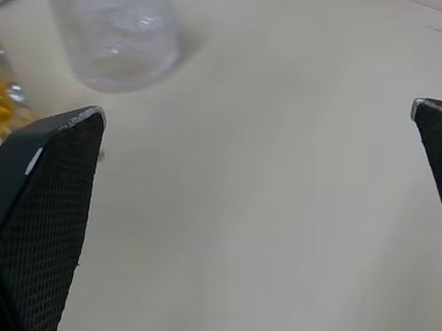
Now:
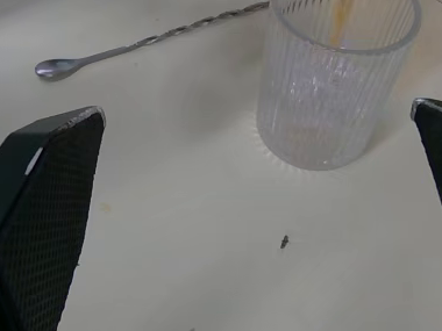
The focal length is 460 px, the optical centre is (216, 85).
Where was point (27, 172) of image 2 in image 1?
on the gripper
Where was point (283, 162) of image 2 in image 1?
[104, 94]
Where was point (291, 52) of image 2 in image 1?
out of view
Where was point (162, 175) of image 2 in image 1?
out of view
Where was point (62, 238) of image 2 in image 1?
on the gripper
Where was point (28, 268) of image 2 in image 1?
on the gripper
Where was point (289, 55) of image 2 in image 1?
out of view
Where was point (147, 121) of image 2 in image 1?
out of view
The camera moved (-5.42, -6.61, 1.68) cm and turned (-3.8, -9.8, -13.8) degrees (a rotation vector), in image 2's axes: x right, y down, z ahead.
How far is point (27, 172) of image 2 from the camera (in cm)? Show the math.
In image 1: it moves with the camera, so can't triangulate
Depth ≈ 6.8 cm
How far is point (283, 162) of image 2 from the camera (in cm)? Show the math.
In image 1: (104, 94)
Lens distortion: small
Corrected for the turn = (104, 94) rotated by (3.8, 9.8, 13.8) degrees = (189, 47)
Shift in y = 47 − 162 = -115 px
Pixels from centre = 47 − 85 = -38 px
Depth = (focal length × move down − pixels from centre × move ahead) ÷ shift = (460 × (-6.61) − (-38) × 1.68) ÷ (-115) = (-3040.6 − (-63.84)) ÷ (-115) = -2976.76 ÷ (-115) = 25.9 cm
